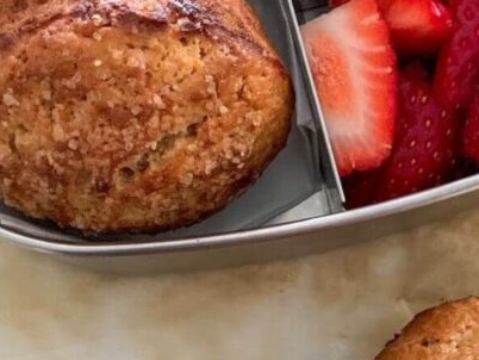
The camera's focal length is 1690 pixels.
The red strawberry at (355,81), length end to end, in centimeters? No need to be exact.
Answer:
4 cm
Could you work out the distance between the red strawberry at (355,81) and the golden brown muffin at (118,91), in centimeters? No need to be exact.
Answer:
6 cm
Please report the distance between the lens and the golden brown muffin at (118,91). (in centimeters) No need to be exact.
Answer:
32 cm
